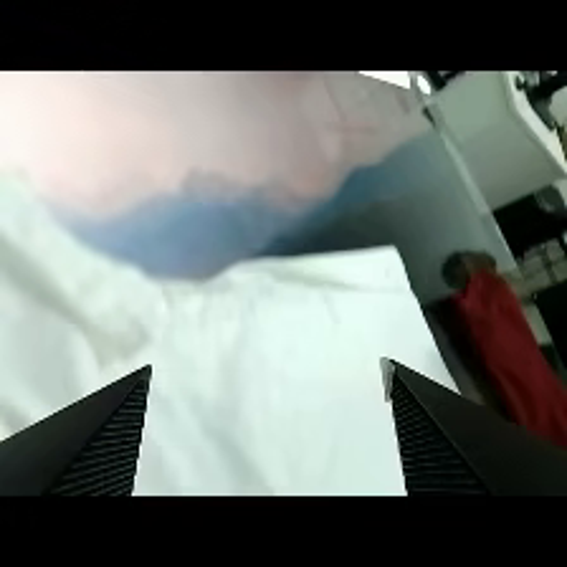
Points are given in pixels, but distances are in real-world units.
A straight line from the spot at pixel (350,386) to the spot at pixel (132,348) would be 27 cm long.
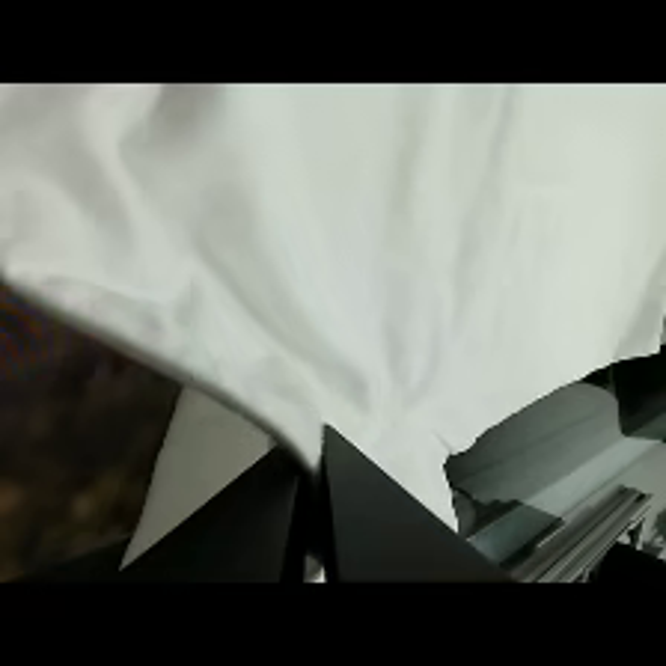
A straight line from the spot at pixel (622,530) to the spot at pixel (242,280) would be 65 cm long.
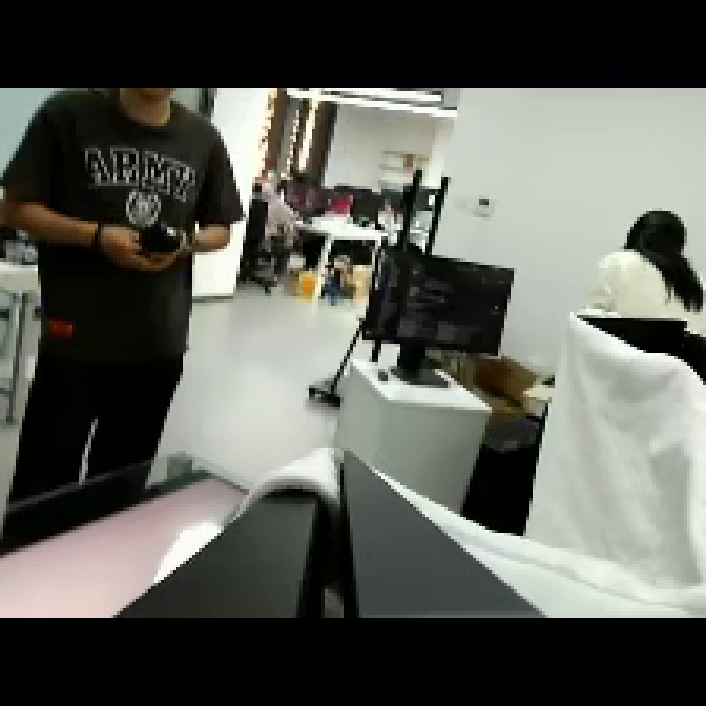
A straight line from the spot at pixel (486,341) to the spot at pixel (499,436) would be 49 cm long.
